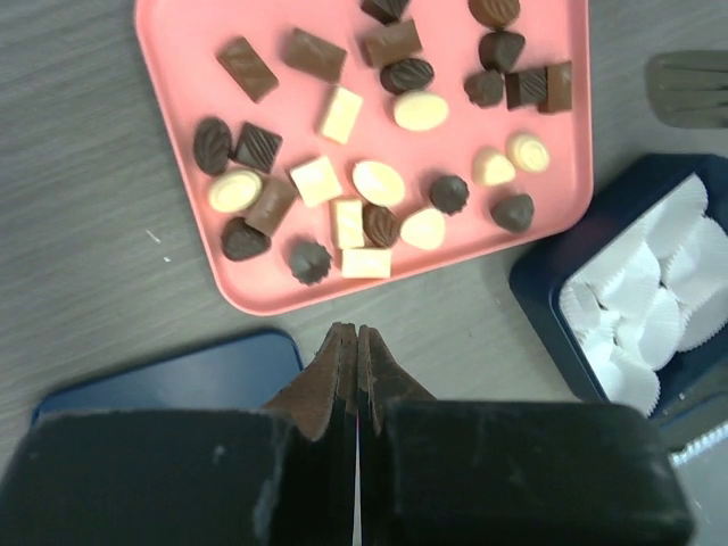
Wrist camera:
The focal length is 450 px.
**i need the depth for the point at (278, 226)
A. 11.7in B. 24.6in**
A

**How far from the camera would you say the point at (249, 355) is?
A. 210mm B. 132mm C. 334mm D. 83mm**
C

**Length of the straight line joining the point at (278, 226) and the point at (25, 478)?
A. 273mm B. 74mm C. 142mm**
A

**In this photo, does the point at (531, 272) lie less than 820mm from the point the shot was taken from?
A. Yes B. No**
A

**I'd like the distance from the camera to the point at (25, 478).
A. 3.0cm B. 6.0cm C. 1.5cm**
A

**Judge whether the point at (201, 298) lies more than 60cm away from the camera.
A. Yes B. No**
B

